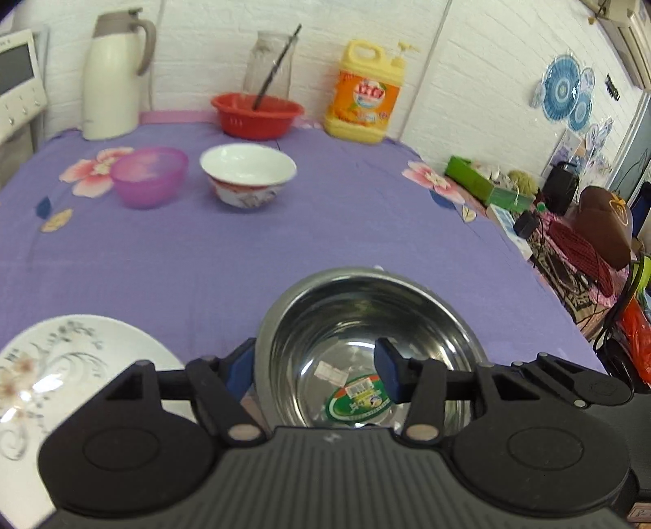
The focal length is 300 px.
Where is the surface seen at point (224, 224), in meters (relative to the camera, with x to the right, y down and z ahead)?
(-0.122, -0.050, 0.314)

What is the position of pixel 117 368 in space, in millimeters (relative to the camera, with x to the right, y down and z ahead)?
(-137, 61, 146)

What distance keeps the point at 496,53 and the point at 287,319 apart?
1.00 m

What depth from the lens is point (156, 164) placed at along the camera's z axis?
0.33 meters

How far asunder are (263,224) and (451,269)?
23.4cm

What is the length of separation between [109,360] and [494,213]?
842 mm

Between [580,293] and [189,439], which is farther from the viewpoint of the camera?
[580,293]

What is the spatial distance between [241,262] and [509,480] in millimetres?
274

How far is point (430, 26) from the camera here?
57.3 cm

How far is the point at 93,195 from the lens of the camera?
286mm

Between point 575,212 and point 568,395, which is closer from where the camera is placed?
point 568,395

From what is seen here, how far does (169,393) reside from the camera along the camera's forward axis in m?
0.08

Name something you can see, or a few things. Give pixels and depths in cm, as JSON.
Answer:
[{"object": "yellow detergent jug", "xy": [368, 95], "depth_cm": 57.6}, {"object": "purple tablecloth", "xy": [325, 227], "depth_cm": 35.9}]

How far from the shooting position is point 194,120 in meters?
0.54

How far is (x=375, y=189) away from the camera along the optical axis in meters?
0.47

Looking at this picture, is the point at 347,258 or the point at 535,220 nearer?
the point at 347,258

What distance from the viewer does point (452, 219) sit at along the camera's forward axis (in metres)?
0.47

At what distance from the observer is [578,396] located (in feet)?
0.37
